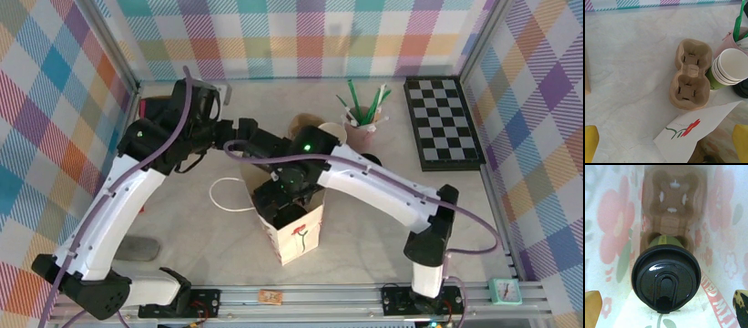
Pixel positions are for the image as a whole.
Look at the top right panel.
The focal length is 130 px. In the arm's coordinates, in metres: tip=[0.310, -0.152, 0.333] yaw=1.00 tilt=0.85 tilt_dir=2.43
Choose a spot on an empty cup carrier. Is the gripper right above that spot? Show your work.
Empty cup carrier: pixel (689, 73)
Going straight down, the gripper lands at: (647, 134)
Error right in the image ≈ 0.108 m
Error up in the image ≈ 0.161 m
Image right, in the arm's axes = (cos(yaw), sin(yaw)) = (cos(1.00), sin(1.00)) = (0.540, 0.841)
Image up, in the arm's axes = (-sin(yaw), cos(yaw)) = (-0.841, 0.540)
Move = error right × image right + error up × image up = 0.108 × (0.540, 0.841) + 0.161 × (-0.841, 0.540) = (-0.077, 0.178) m
New position = tip + move = (0.310, -0.152) + (-0.077, 0.178) = (0.233, 0.026) m
Distance to move = √((-0.077)² + 0.178²) = 0.194 m
Lined up (within 0.02 m)? 0.194 ≥ 0.02, so no
